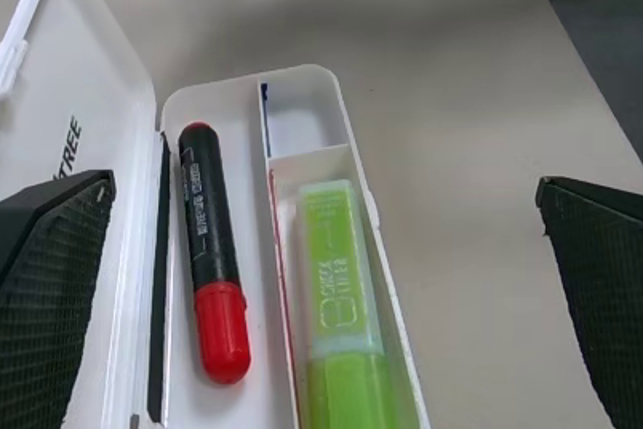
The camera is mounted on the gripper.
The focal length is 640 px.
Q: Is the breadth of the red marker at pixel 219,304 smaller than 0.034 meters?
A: Yes
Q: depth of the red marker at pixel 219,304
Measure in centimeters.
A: 21.6 centimeters
